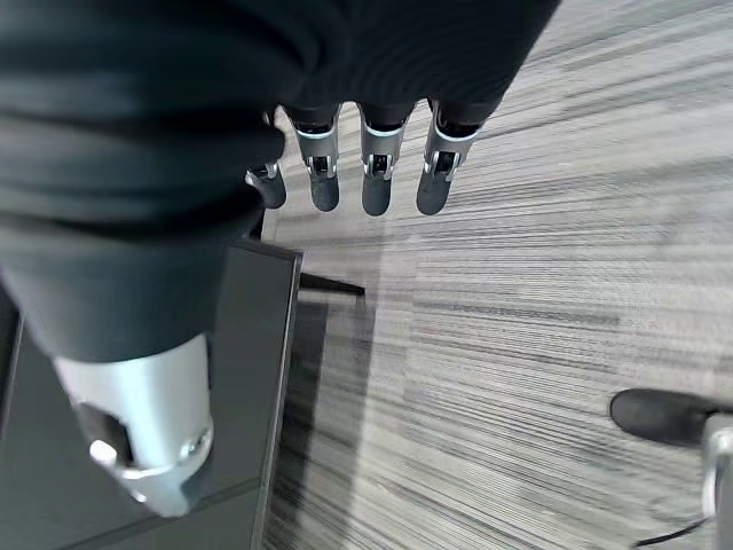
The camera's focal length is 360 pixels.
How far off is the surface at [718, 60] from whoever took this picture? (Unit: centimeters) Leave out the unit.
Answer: 46
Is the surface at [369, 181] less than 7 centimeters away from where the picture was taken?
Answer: No
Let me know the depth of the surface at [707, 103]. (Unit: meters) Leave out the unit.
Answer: 0.47
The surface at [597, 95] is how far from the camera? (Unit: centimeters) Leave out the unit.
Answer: 55
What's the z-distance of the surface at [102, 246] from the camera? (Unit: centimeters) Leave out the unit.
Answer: 5
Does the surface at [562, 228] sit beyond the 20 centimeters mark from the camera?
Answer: Yes
